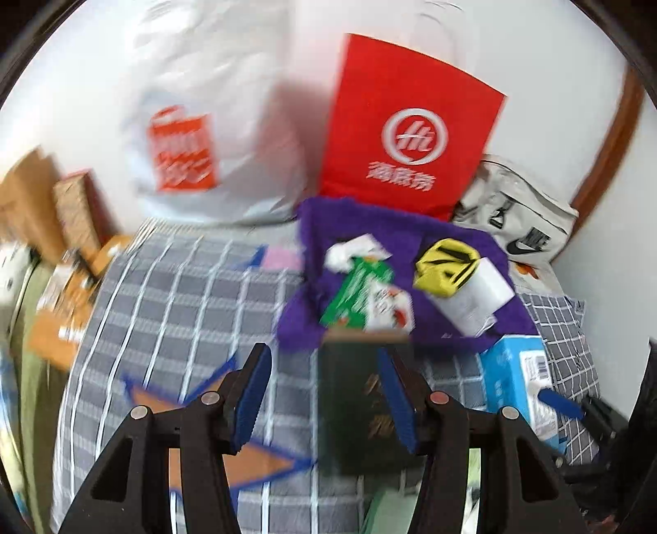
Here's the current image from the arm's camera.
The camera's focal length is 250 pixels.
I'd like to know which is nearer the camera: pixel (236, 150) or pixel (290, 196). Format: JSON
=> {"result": "pixel (236, 150)"}
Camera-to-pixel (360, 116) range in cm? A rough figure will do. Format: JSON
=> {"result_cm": 26}
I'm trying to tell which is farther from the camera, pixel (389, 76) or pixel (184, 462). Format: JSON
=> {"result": "pixel (389, 76)"}
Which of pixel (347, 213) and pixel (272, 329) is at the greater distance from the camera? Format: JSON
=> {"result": "pixel (347, 213)"}
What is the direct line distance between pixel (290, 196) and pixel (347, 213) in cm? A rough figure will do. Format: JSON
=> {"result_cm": 8}
